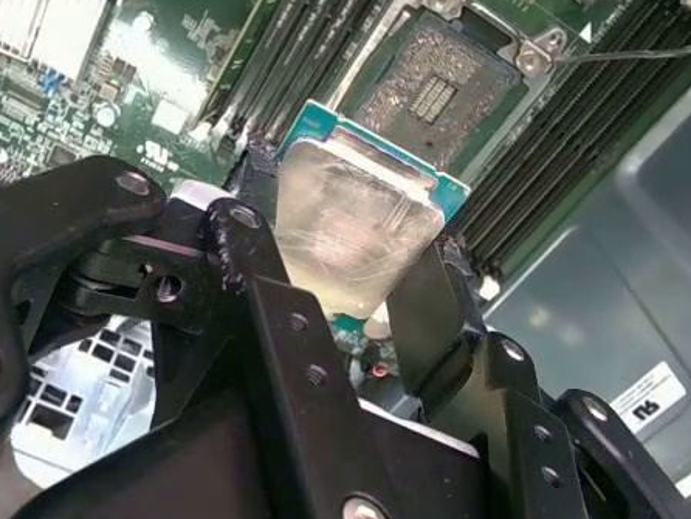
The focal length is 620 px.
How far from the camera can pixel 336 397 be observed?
0.077 meters

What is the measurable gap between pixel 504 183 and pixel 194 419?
246 mm

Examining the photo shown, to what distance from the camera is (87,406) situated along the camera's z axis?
299 millimetres

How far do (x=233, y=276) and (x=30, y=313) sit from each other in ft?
0.096

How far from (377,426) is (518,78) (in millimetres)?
214

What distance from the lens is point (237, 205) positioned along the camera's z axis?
0.115m

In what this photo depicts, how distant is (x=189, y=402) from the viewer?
94mm

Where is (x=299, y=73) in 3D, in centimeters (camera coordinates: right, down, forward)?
(-2.0, -7.9, 26.1)

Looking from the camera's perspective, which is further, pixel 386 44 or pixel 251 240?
pixel 386 44

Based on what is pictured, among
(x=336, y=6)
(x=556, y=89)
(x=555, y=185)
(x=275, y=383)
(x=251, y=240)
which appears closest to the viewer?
(x=275, y=383)

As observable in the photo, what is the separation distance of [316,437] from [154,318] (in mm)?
47

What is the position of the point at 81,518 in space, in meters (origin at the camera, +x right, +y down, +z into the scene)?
(-0.024, 0.024, 0.054)

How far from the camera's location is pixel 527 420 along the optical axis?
9.6cm

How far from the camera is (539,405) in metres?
0.110

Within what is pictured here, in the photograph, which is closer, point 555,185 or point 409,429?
point 409,429

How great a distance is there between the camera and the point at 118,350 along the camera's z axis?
1.108 ft

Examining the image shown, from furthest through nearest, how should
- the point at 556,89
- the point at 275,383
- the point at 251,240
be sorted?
the point at 556,89
the point at 251,240
the point at 275,383

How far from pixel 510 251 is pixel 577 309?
5.0cm

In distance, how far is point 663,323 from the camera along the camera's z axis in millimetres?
230

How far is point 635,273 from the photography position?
253mm

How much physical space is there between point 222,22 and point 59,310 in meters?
0.189

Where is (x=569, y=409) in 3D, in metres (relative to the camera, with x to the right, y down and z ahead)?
(0.040, 0.027, 0.113)

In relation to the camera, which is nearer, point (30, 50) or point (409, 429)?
point (409, 429)
